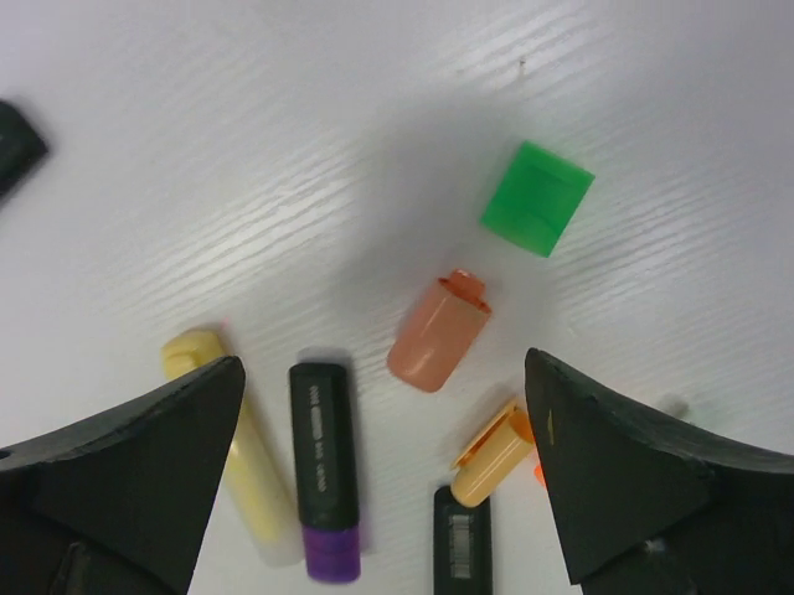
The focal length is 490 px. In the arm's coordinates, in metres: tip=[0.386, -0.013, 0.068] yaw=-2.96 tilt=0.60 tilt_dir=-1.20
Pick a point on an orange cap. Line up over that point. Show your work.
Orange cap: at (453, 312)
Going straight down, the gripper lands at: (399, 320)
Offset right in the image ~ 0.021 m
Offset up in the image ~ 0.009 m
Image right, in the arm's axes = (cos(yaw), sin(yaw)) = (cos(-2.96), sin(-2.96)) = (-0.984, -0.181)
Image up, in the arm's axes = (-sin(yaw), cos(yaw)) = (0.181, -0.984)
Move = offset right * image right + offset up * image up = 0.021 * (-0.984, -0.181) + 0.009 * (0.181, -0.984) = (-0.019, -0.013) m
Target = tip + move = (0.386, -0.013) + (-0.019, -0.013) = (0.367, -0.026) m
Length of the move = sqrt((-0.019)**2 + (-0.013)**2) = 0.023 m
Lined up already (within 0.02 m)? 0.023 >= 0.02, so no
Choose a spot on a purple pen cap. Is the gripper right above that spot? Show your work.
Purple pen cap: at (331, 550)
Going straight down, the gripper lands at: (399, 320)
Offset right in the image ~ -0.030 m
Offset up in the image ~ -0.103 m
Image right, in the arm's axes = (cos(yaw), sin(yaw)) = (cos(-2.96), sin(-2.96)) = (-0.984, -0.181)
Image up, in the arm's axes = (-sin(yaw), cos(yaw)) = (0.181, -0.984)
Move = offset right * image right + offset up * image up = -0.030 * (-0.984, -0.181) + (-0.103) * (0.181, -0.984) = (0.011, 0.107) m
Target = tip + move = (0.386, -0.013) + (0.011, 0.107) = (0.397, 0.094) m
Length of the move = sqrt(0.011**2 + 0.107**2) = 0.108 m
Lined up (within 0.02 m)? 0.108 >= 0.02, so no
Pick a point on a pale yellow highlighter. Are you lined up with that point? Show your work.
Pale yellow highlighter: at (266, 507)
Going straight down, the gripper lands at: (399, 320)
Offset right in the image ~ -0.060 m
Offset up in the image ~ -0.087 m
Image right, in the arm's axes = (cos(yaw), sin(yaw)) = (cos(-2.96), sin(-2.96)) = (-0.984, -0.181)
Image up, in the arm's axes = (-sin(yaw), cos(yaw)) = (0.181, -0.984)
Move = offset right * image right + offset up * image up = -0.060 * (-0.984, -0.181) + (-0.087) * (0.181, -0.984) = (0.043, 0.096) m
Target = tip + move = (0.386, -0.013) + (0.043, 0.096) = (0.429, 0.083) m
Length of the move = sqrt(0.043**2 + 0.096**2) = 0.105 m
Lined up (within 0.02 m)? 0.105 >= 0.02, so no
